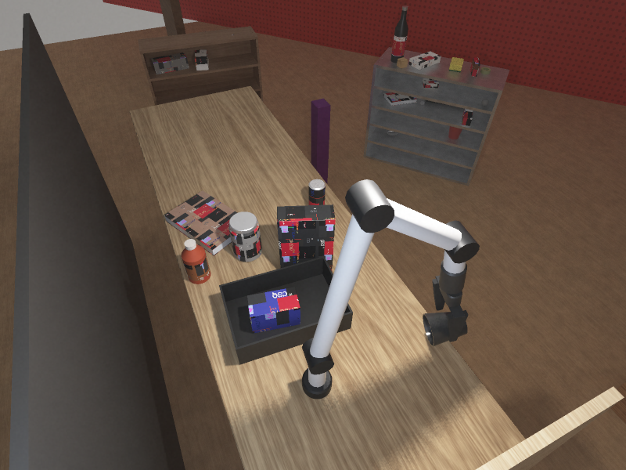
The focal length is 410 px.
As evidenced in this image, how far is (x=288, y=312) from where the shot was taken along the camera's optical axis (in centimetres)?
105.0

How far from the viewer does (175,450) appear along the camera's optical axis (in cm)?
149.4

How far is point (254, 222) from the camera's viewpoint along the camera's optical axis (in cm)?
118.1

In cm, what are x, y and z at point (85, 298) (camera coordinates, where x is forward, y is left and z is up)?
(96.2, 52.8, -14.8)

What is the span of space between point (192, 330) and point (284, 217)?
3.749 feet

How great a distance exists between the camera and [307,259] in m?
1.182

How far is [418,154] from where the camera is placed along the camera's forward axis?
2756mm

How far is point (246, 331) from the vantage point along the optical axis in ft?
3.560

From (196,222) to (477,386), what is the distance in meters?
0.933

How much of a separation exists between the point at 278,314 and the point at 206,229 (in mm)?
422

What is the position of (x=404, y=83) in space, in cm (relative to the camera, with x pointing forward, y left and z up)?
(259.7, -57.6, 94.9)

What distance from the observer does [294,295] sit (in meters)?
1.070

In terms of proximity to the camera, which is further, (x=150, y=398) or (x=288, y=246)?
(x=150, y=398)

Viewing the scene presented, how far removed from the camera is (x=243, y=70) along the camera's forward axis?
2.698 meters

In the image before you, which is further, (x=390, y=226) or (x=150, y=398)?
(x=150, y=398)

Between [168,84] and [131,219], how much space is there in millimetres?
878

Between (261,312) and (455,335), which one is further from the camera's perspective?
(261,312)
